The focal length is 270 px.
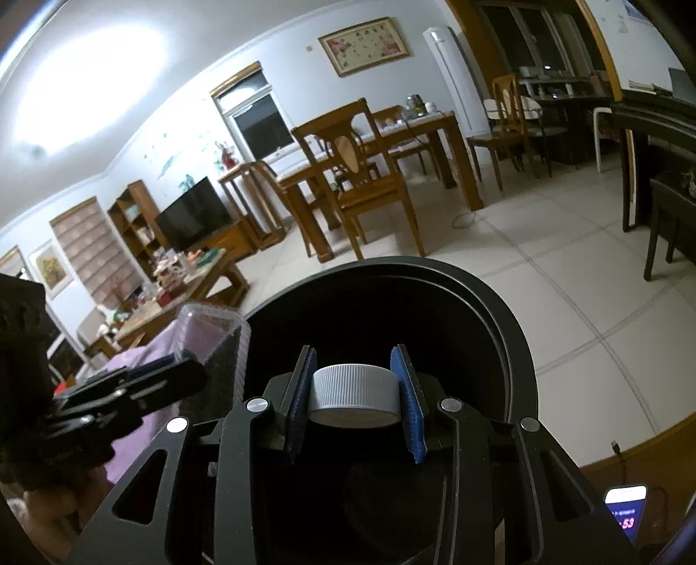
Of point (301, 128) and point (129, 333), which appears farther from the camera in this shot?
point (129, 333)

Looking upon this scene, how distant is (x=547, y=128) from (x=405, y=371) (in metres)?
2.81

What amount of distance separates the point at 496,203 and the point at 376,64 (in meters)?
2.40

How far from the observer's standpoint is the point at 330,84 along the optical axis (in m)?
2.67

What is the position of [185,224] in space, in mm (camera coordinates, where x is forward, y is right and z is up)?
(3248, -2334, 949)

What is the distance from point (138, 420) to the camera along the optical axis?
8.7 centimetres

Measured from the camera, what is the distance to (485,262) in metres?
1.34

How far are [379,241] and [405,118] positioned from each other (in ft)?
3.60

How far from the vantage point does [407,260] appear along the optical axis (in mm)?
211

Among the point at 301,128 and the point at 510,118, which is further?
the point at 510,118

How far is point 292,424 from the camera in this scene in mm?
71

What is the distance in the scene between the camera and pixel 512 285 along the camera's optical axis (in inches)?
44.08

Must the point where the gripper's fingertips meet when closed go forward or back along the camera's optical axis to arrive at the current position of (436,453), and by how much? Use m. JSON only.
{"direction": "back", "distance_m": 0.068}

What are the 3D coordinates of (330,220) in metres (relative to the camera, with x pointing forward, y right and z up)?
(2.725, -0.194, 0.740)

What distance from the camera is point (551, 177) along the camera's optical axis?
179.4 cm

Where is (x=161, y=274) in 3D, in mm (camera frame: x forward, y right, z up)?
(2146, -1822, 166)

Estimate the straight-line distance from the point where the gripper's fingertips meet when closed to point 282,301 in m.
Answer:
0.15

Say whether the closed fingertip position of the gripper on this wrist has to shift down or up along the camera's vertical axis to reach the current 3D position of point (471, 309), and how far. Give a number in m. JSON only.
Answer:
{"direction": "up", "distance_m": 0.025}

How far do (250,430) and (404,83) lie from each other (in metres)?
3.76

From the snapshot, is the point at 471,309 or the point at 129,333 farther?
the point at 129,333

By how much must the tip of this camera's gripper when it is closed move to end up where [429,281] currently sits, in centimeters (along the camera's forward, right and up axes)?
(6.5, 5.8, 4.4)

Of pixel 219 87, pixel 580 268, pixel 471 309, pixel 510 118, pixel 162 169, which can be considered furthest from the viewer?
pixel 162 169

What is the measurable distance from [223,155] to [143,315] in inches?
83.91

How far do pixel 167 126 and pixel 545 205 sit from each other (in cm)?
465.5

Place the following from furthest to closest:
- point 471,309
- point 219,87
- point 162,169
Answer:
point 162,169, point 219,87, point 471,309

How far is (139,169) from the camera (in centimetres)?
303.2

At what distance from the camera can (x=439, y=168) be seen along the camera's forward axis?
2362mm
